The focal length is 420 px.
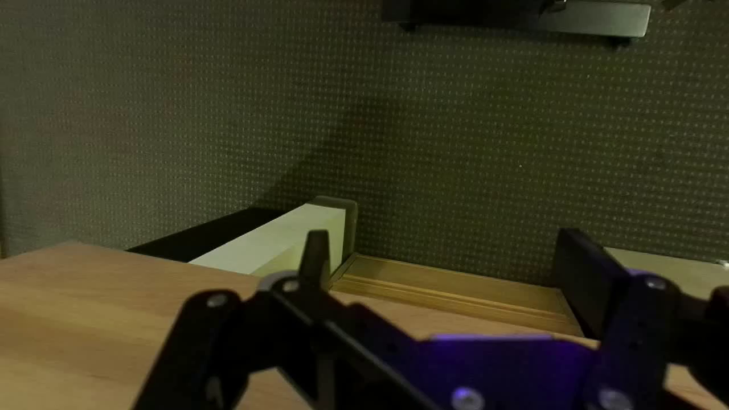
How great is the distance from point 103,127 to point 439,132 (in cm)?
126.6

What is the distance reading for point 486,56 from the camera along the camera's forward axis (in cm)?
123.8

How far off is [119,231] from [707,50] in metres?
2.072

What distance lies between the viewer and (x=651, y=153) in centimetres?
120.1

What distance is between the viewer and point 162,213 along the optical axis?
1637 mm

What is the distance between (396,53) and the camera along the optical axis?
129.3cm

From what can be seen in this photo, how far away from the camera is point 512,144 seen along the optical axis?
1.279 metres

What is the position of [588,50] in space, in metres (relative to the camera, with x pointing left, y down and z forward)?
(-0.624, -0.439, 1.178)

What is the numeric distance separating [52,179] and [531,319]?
1873 millimetres

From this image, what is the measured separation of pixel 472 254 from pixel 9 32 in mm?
1904

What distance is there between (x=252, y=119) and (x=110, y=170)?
2.152 feet

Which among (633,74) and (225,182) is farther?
(225,182)

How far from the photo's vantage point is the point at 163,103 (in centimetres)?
151.6

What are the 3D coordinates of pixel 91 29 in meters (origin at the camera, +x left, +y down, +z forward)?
(0.991, -0.641, 1.510)

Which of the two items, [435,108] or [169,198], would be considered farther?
[169,198]

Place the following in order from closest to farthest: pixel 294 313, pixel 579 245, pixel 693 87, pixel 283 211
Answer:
pixel 294 313
pixel 579 245
pixel 693 87
pixel 283 211

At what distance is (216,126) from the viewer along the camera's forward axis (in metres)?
1.491

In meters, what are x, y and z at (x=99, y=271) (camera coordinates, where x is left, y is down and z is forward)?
(0.198, 0.048, 0.310)

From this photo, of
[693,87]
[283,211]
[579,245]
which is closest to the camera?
[579,245]

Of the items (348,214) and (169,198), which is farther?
(169,198)

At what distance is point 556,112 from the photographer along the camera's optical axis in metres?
1.232

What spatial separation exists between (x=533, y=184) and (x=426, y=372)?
131.9 centimetres

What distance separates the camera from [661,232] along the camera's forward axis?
1.231 m
